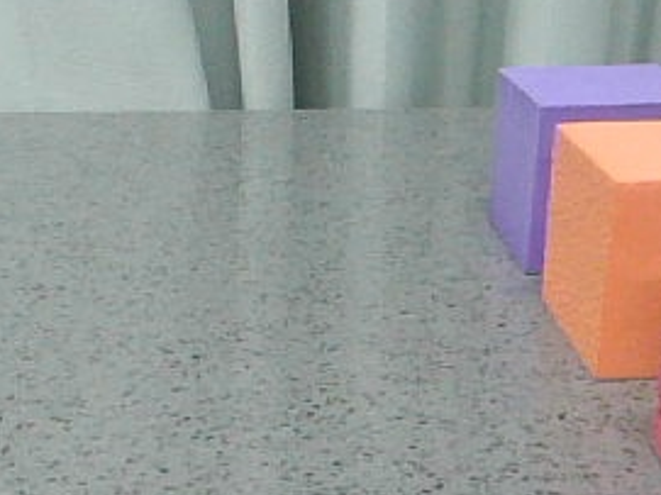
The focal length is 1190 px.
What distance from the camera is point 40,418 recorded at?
12.55 inches

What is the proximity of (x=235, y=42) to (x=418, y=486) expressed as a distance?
1.332ft

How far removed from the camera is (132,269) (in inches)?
16.66

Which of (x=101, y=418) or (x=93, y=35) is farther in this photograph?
(x=93, y=35)

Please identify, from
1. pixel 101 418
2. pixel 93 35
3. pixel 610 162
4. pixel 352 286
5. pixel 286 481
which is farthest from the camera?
pixel 93 35

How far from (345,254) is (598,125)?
106 mm

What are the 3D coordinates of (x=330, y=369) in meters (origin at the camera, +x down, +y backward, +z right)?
(0.036, -0.349, 0.000)

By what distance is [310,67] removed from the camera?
0.669 meters

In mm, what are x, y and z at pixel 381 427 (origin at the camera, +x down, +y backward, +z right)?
(48, -316, 14)

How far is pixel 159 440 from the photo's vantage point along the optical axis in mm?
308

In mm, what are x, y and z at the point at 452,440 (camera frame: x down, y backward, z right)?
(50, -310, 32)

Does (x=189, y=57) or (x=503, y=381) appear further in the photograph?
(x=189, y=57)

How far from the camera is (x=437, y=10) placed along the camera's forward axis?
0.670m

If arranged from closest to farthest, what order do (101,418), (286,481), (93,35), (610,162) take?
(286,481), (101,418), (610,162), (93,35)

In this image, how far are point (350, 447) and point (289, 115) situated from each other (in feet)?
1.139

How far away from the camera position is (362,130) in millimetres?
600

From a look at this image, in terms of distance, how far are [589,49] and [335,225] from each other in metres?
0.249

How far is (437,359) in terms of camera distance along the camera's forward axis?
355 mm

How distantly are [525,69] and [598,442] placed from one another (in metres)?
0.184

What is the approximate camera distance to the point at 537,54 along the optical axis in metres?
0.652

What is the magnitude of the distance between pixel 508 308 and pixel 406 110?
26.2 cm

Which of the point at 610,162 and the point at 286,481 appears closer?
the point at 286,481

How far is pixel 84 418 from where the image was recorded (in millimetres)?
319
